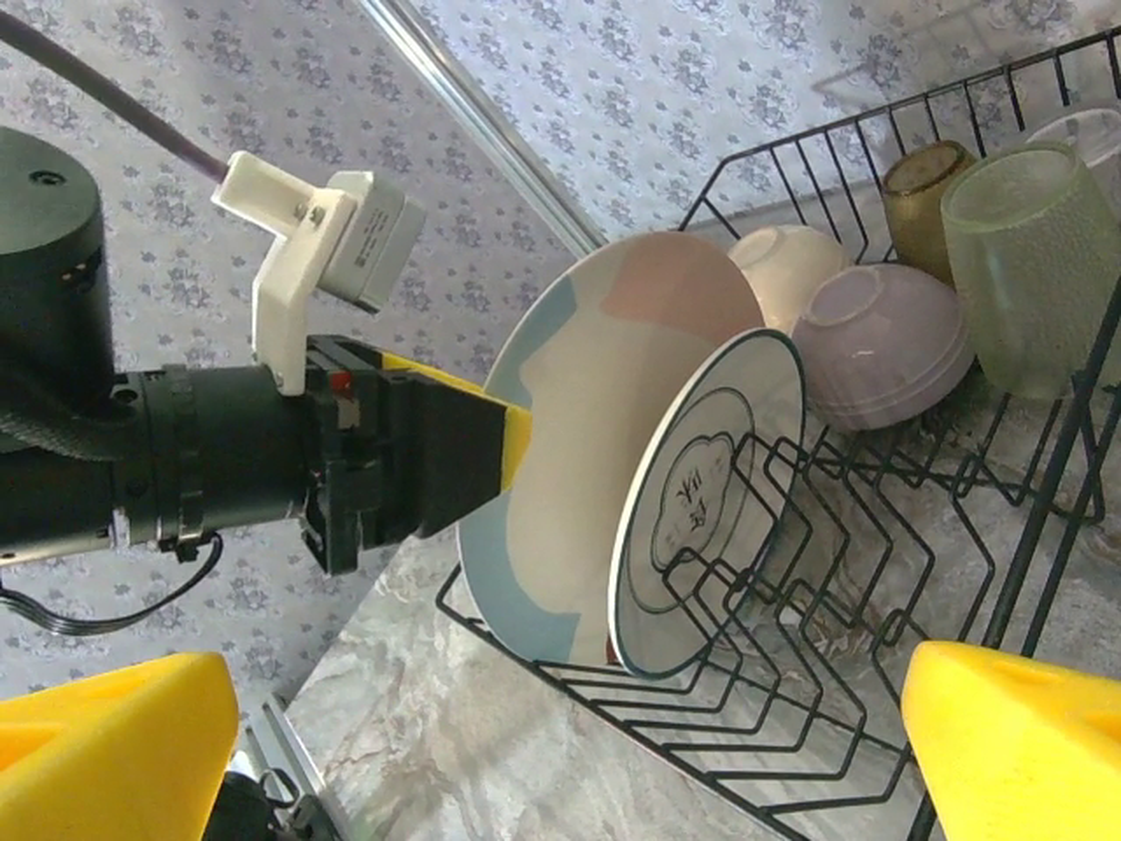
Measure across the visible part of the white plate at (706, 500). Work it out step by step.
Physical size: about 19.2 cm
Opposite edges: (625, 668), (783, 335)
Size in the image = sqrt((783 - 625)^2 + (668 - 335)^2) = 369 px
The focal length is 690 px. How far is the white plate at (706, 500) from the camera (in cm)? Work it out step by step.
Depth = focal length * physical size / size in the image = 690 * 19.2 / 369 = 35.9 cm
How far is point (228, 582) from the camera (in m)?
0.770
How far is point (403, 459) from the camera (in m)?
0.242
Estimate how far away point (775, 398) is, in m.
0.406
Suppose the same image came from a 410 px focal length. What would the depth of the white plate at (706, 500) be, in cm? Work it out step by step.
Depth = focal length * physical size / size in the image = 410 * 19.2 / 369 = 21.3 cm
